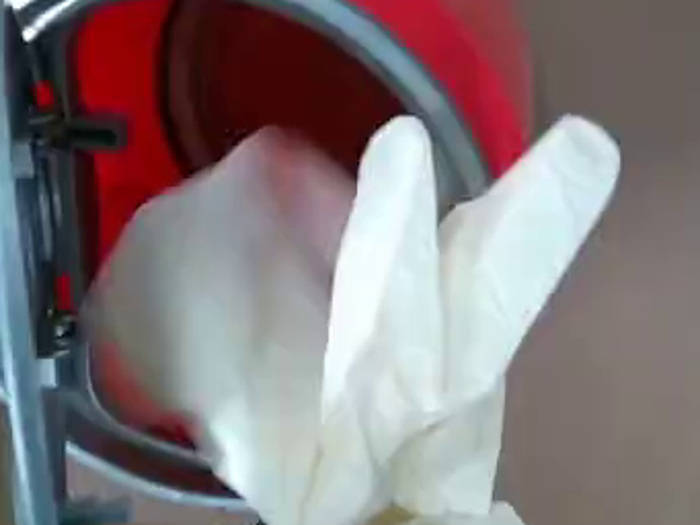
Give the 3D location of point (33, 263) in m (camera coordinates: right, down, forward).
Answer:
(-0.074, 0.000, 0.187)

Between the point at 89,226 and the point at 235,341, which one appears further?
the point at 89,226

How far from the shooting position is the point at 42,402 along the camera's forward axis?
0.174 meters

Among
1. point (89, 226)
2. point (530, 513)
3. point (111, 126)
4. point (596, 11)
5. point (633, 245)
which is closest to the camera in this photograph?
point (111, 126)

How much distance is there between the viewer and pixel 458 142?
183 mm

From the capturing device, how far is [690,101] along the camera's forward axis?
0.365 m

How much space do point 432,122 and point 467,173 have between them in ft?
0.048

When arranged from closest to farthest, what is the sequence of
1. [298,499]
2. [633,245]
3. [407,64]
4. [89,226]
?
[298,499]
[407,64]
[89,226]
[633,245]

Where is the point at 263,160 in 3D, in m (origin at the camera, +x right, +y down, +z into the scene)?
(-0.018, -0.022, 0.170)

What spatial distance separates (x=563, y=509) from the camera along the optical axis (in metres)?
0.483

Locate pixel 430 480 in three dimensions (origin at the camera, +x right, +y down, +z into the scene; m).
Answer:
(0.014, 0.037, 0.137)

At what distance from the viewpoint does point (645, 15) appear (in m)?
0.353

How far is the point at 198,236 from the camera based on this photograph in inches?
6.25

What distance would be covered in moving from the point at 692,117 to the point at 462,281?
0.280m

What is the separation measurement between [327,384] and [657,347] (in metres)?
0.335

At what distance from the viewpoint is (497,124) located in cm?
20.1

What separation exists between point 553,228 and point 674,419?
13.59 inches

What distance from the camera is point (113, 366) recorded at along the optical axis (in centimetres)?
25.4

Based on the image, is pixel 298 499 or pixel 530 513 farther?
pixel 530 513

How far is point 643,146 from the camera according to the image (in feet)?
1.243

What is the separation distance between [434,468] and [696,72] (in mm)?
293

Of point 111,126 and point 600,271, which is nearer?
point 111,126

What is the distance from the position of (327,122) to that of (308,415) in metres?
0.279
